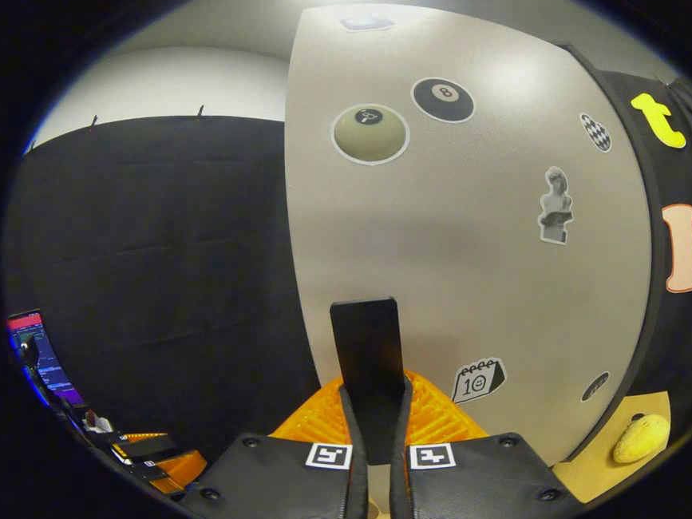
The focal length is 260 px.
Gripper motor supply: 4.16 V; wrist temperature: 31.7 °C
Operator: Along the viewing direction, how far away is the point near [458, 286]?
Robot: 13.9 cm
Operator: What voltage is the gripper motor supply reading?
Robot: The gripper motor supply reads 4.16 V.
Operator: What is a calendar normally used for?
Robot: Keeping track of dates
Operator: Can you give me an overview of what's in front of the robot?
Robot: A gripper with orange and black parts holds a flat dark object in front of a large pale panel decorated with stickers. A black curtain hangs to the left, with part of a lit screen at the edge. On the right are some cut-out shapes on a dark surface and a yellow object lying on a tan surface.
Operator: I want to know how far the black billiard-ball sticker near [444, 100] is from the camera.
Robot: 13.9 cm
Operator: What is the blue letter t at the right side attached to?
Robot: The letter t is yellow, not blue, and it appears to be on a dark surface.
